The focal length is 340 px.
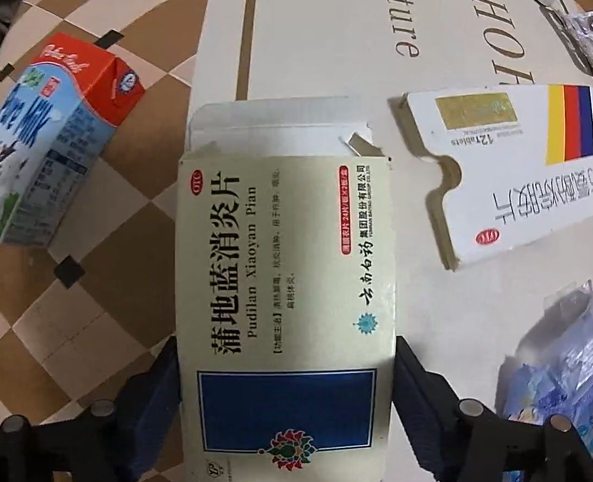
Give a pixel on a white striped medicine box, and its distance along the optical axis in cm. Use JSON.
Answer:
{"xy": [528, 166], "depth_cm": 12.9}

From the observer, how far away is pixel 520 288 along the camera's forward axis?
125 millimetres

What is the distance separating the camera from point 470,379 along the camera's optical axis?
12.1cm

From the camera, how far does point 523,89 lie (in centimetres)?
13.2

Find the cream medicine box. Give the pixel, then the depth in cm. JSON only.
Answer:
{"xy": [287, 318], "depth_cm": 9.9}

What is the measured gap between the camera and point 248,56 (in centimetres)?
13.0

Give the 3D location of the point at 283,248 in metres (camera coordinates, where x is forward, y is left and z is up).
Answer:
(0.101, 0.004, -0.002)

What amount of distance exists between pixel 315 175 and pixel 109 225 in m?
0.09

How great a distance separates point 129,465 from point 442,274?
0.12m

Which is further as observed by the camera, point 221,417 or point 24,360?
point 24,360

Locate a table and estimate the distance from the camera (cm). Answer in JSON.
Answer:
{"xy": [151, 6], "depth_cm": 13.3}

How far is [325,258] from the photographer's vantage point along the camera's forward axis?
10.1 cm

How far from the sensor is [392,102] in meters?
0.13

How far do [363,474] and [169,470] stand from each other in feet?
0.28

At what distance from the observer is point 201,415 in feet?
0.31

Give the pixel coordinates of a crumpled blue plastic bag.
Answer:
(570, 360)

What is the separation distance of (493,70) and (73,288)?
0.23 m

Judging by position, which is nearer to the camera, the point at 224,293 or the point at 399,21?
the point at 224,293

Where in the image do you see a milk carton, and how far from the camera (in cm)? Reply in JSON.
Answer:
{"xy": [49, 139], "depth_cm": 9.7}

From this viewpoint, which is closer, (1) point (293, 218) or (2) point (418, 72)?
(1) point (293, 218)

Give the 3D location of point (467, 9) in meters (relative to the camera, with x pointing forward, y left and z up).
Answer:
(0.136, -0.097, 0.131)

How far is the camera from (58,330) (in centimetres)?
11.9
